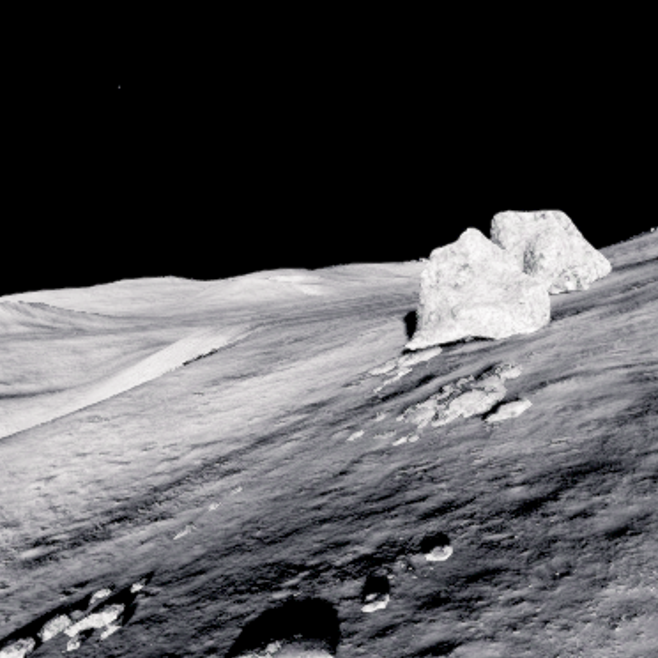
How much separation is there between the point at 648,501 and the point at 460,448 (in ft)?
20.3

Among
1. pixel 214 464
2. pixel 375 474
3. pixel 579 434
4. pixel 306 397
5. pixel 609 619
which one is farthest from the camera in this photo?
pixel 306 397

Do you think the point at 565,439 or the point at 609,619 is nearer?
the point at 609,619

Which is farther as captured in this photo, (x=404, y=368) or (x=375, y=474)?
(x=404, y=368)

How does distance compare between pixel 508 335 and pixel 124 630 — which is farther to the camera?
pixel 508 335

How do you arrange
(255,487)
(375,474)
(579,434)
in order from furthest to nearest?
(255,487), (375,474), (579,434)

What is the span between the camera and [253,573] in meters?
12.9

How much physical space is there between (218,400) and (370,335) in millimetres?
13177

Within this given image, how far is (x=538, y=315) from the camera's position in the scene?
28.0m

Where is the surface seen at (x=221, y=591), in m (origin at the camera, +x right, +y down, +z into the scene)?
(-2.46, 6.07, 12.56)

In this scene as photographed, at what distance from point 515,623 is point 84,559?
1730cm

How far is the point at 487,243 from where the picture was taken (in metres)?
32.5

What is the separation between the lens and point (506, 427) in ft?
52.4

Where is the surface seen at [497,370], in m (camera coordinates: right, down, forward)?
(6.21, 1.63, 21.02)

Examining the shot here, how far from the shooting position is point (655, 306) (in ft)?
83.2

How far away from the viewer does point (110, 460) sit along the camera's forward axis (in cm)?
3422

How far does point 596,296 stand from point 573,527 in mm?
25810

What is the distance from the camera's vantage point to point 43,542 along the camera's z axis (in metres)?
24.1

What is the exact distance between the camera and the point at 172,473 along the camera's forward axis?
91.9 feet

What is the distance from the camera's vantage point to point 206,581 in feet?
44.5

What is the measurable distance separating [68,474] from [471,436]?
27343mm

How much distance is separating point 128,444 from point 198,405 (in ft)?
18.9

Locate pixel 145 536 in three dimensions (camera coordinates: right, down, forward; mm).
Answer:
(-6660, 7617, 19915)
